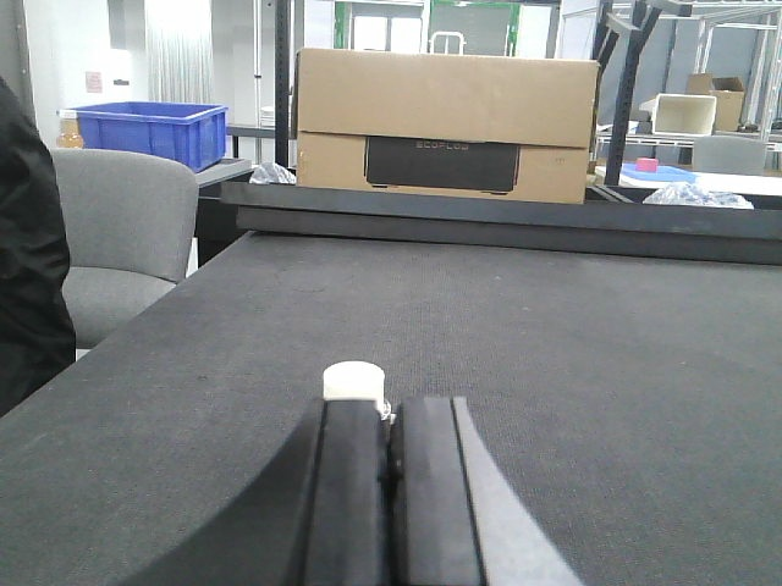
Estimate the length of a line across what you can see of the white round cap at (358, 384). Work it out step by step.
Physical size: about 3.5 cm
Opposite edges: (322, 374), (384, 392)
Size in the image = sqrt((384 - 322)^2 + (392 - 374)^2) = 65 px
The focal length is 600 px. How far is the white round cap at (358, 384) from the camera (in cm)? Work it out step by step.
Depth = focal length * physical size / size in the image = 600 * 3.5 / 65 = 32.3 cm
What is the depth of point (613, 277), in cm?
81.6
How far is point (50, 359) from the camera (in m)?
0.700
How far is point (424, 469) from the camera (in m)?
0.087
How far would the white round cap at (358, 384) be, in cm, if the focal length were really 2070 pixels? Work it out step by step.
Depth = focal length * physical size / size in the image = 2070 * 3.5 / 65 = 111.5 cm
